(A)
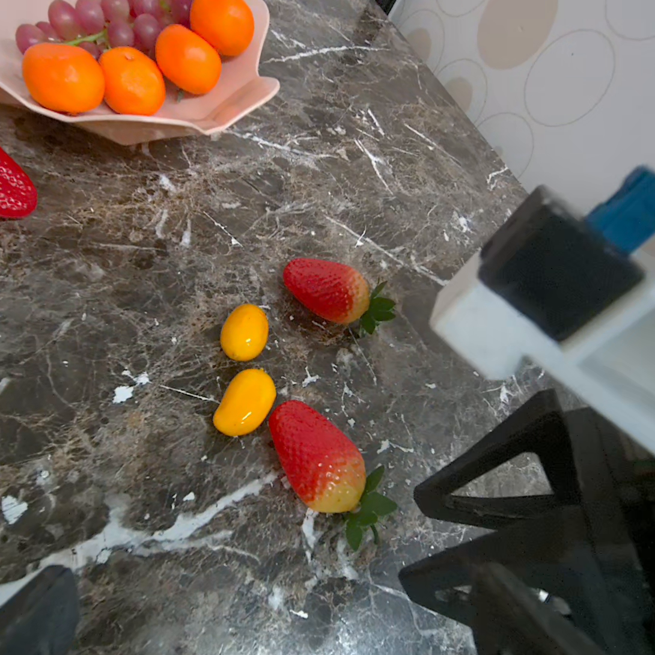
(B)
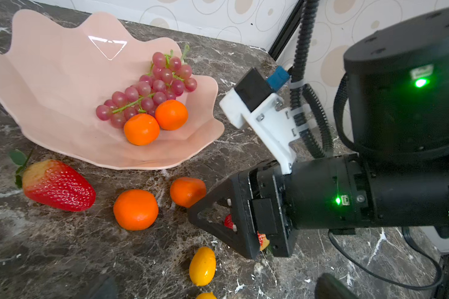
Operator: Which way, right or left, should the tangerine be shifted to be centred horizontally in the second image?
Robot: right
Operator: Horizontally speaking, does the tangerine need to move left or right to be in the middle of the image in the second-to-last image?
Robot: right
